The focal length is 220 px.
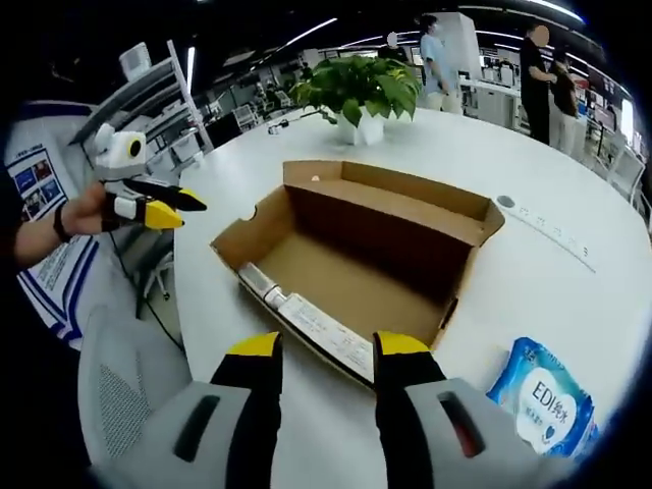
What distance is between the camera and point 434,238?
0.637 ft

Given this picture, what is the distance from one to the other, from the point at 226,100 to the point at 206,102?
59.9 centimetres

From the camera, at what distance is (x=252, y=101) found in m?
4.898

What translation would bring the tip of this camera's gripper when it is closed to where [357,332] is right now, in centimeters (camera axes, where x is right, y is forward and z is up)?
(2.2, 9.4, -4.7)

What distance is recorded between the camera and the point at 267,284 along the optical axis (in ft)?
0.883

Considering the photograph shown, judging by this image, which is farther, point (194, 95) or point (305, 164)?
point (194, 95)

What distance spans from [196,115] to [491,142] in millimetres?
2235

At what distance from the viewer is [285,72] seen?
4.763 metres

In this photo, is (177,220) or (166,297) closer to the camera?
(177,220)

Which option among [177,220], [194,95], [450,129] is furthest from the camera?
[194,95]

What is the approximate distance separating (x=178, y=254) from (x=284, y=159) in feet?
1.454

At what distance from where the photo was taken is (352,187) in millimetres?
350

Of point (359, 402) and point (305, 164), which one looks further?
point (305, 164)

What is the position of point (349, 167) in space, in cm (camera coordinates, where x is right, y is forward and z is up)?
(4.6, 40.9, 14.5)

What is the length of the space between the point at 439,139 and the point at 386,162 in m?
0.233

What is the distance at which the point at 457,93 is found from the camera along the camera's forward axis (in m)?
1.995

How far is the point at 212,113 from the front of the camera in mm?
4606

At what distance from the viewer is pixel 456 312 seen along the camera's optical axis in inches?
8.17

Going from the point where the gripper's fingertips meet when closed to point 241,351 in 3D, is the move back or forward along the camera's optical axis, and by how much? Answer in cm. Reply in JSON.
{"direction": "back", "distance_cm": 4.6}

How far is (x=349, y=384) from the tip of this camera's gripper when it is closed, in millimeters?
111

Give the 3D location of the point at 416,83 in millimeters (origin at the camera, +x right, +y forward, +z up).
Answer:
(270, 480, 478)

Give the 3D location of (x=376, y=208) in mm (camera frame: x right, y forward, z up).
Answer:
(56, 238, 37)

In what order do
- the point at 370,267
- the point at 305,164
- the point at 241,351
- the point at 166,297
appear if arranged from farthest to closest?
1. the point at 166,297
2. the point at 305,164
3. the point at 370,267
4. the point at 241,351

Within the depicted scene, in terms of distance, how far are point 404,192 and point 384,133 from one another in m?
0.406

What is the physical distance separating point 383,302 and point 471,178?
339 mm

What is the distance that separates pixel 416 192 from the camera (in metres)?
0.333

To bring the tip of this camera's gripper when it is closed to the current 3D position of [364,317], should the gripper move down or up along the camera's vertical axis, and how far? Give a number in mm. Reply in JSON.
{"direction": "down", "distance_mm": 33}
